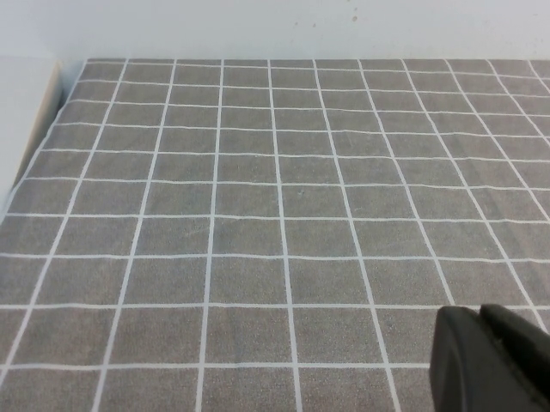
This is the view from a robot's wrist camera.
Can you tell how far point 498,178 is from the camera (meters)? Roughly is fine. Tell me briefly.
Point 498,178 sits 0.42 meters from the camera.
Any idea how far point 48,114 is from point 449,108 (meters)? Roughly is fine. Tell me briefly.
Point 48,114 and point 449,108 are 0.38 meters apart.
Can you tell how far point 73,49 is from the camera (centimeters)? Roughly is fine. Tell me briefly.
Point 73,49 is at a depth of 54 centimeters.
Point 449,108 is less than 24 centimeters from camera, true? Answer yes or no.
no
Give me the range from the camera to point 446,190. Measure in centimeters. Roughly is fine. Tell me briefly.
Point 446,190 has a depth from the camera of 41 centimeters.
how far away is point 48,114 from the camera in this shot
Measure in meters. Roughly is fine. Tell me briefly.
Relative to the camera, point 48,114 sits at a depth of 0.49 meters.
